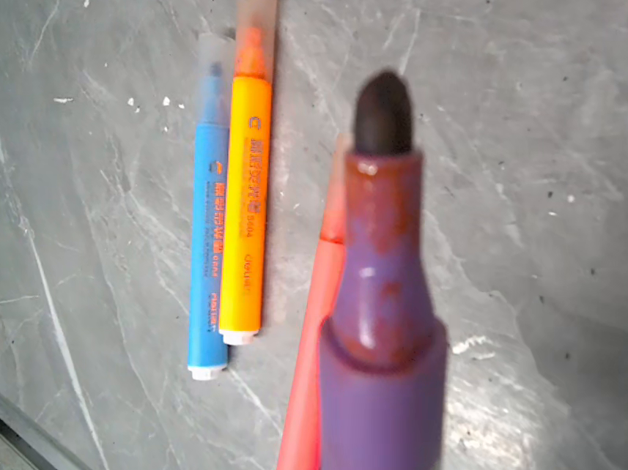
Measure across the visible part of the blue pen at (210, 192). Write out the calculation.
Actual size ≈ 13.3 cm
Endpoints: (206, 379), (214, 35)
Size in the image = √((214 − 206)² + (379 − 35)²) = 344 px
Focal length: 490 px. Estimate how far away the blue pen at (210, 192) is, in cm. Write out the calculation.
Distance = focal length × actual size / size in the image = 490 × 13.3 / 344 = 18.9 cm
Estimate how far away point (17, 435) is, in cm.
29.4
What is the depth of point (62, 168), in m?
0.277
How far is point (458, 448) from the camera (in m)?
0.159
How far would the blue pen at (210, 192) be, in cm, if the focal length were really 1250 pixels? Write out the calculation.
Distance = focal length × actual size / size in the image = 1250 × 13.3 / 344 = 48.3 cm
